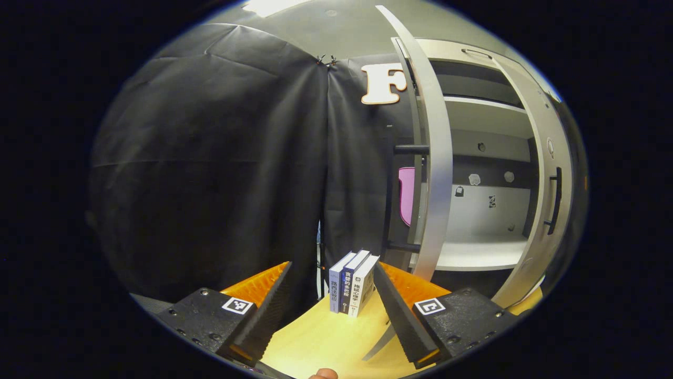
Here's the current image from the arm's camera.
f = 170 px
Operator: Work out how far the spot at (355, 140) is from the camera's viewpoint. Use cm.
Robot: 76.5
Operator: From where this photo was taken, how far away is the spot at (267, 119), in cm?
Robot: 49.0
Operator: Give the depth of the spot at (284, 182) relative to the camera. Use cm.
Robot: 57.5
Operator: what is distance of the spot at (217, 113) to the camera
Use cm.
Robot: 33.0
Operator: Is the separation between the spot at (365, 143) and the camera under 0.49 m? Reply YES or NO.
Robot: NO
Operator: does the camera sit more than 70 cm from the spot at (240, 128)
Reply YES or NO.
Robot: NO
